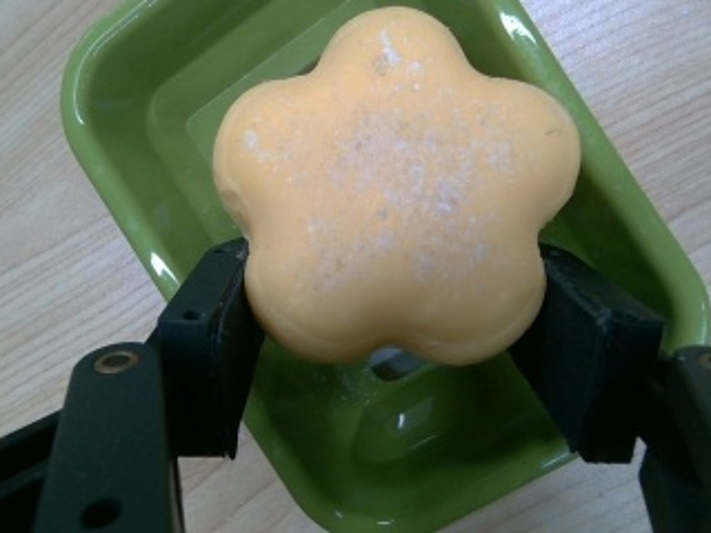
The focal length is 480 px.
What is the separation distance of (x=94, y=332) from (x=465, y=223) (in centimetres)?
12.0

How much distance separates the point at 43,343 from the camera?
14.4 centimetres

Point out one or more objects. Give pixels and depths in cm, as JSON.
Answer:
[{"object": "orange flower-shaped soap", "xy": [398, 185], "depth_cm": 7.6}, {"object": "green soap dish", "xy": [632, 276], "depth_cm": 8.9}]

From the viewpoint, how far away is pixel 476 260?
7.7 cm

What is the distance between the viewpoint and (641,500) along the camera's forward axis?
0.426 feet

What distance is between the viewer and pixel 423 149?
76 millimetres

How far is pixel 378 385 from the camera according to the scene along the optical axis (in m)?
0.131

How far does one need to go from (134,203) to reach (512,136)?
0.251ft

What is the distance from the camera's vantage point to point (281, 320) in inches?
3.08

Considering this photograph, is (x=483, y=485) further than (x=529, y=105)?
Yes

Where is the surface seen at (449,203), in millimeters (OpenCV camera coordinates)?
(15, -10, 76)

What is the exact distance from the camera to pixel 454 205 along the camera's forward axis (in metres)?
0.076

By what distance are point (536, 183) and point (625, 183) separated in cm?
2.0

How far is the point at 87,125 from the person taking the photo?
3.84 inches

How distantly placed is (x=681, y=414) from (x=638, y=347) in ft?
0.035

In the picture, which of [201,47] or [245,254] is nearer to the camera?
[245,254]

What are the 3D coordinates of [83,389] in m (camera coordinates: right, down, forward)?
(-0.036, 0.016, 0.062)

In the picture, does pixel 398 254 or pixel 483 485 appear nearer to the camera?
pixel 398 254
